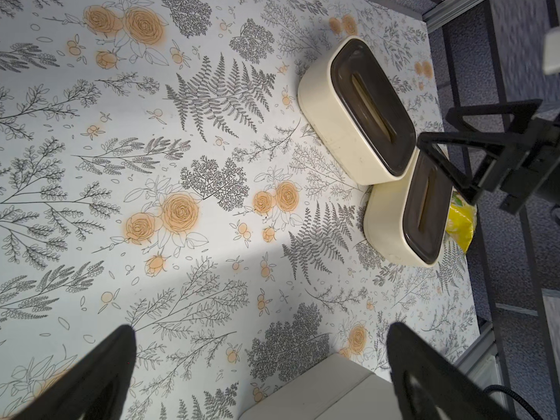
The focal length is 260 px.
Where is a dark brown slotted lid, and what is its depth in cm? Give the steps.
Location: (363, 86)
Edges: (340, 50), (408, 162)
Span in pixels = √((408 - 340)² + (162 - 50)²) = 131 px
Real span ≈ 18.6 cm
Depth = focal length × real span / span in pixels = 260 × 18.6 / 131 = 36.9 cm
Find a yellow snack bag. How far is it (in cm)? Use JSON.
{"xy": [462, 212], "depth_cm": 51.1}
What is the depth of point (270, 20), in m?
0.376
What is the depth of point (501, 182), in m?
0.234
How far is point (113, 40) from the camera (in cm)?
26.6
